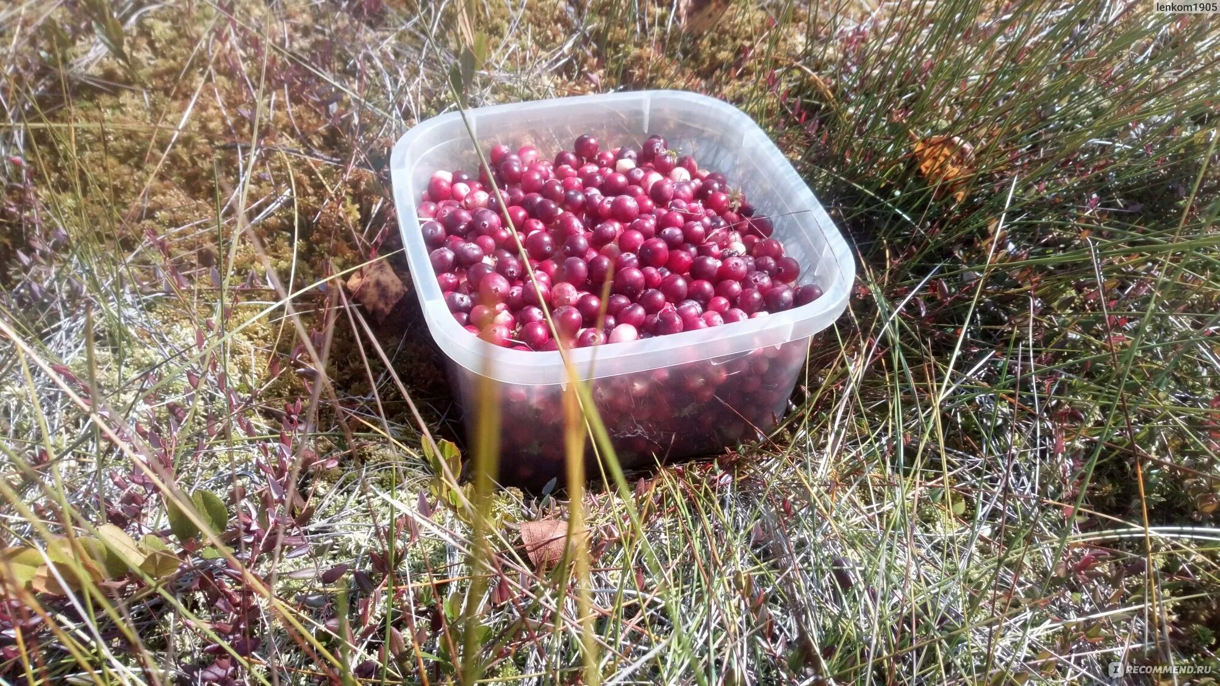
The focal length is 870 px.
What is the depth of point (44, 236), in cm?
38.5
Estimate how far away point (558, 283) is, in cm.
38.3
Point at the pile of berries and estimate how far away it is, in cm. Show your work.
Position in the image: (600, 244)
Opposite edges: (424, 237), (798, 263)
Span in the image = √((798 - 424)² + (263 - 237)²) = 375 px
True span ≈ 17.3 cm
Depth = focal length × true span / span in the image = 870 × 17.3 / 375 = 40.1 cm
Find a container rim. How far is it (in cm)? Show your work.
Position in the image: (632, 350)
Opposite edges: (405, 248), (848, 285)
Span in the image = √((848 - 405)² + (285 - 248)²) = 445 px
True span ≈ 17.1 cm
Depth = focal length × true span / span in the image = 870 × 17.1 / 445 = 33.4 cm
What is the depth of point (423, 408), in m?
0.389
